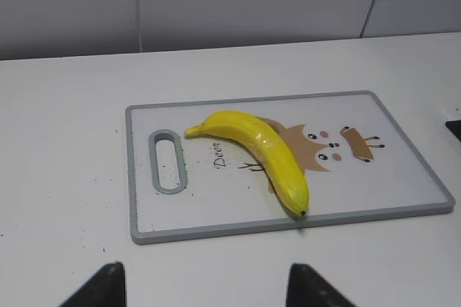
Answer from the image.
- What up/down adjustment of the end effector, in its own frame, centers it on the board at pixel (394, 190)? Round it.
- The up/down offset of the board at pixel (394, 190) from the tool axis, in the tool frame, is 4 inches down.
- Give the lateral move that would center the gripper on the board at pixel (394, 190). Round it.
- Measured sideways from the fingers, the position of the board at pixel (394, 190) is 9 inches right.
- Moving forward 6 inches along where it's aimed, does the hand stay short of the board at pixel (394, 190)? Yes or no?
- Yes.
